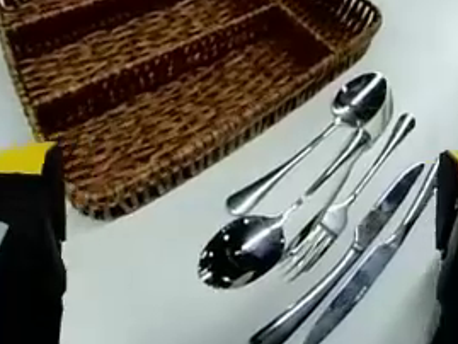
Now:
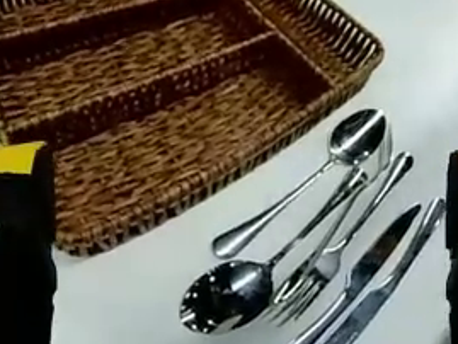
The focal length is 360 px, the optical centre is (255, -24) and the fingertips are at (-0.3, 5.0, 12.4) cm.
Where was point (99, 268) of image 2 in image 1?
[121, 229]
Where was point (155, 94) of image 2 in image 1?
[168, 66]
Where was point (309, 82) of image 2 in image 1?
[311, 49]
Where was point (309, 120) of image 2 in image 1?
[312, 83]
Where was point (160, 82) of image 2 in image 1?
[173, 54]
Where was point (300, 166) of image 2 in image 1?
[306, 127]
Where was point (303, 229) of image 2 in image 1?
[311, 186]
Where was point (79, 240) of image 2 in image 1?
[103, 199]
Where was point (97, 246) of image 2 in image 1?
[120, 206]
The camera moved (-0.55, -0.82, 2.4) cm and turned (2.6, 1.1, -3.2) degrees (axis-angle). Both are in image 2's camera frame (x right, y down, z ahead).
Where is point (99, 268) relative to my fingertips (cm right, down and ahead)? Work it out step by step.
Same point in image 1: (121, 229)
Lens distortion: too large to triangulate
Depth by eye ≈ 15.6 cm
Right of the camera ≈ -9.9 cm
Down from the camera ≈ 18.6 cm
From the fingertips = (right, down, depth) - fingertips = (-9.9, 18.6, 15.6) - (-0.3, 5.0, 12.4) = (-9.6, 13.6, 3.2) cm
Would closing now pinch that exact spot? no
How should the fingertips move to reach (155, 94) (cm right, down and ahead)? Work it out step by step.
Same point in image 1: (168, 66)
Lens distortion: too large to triangulate
Depth by eye ≈ 26.1 cm
Right of the camera ≈ -7.7 cm
Down from the camera ≈ 9.1 cm
From the fingertips = (right, down, depth) - fingertips = (-7.7, 9.1, 26.1) - (-0.3, 5.0, 12.4) = (-7.4, 4.1, 13.7) cm
Would closing now pinch that exact spot? no
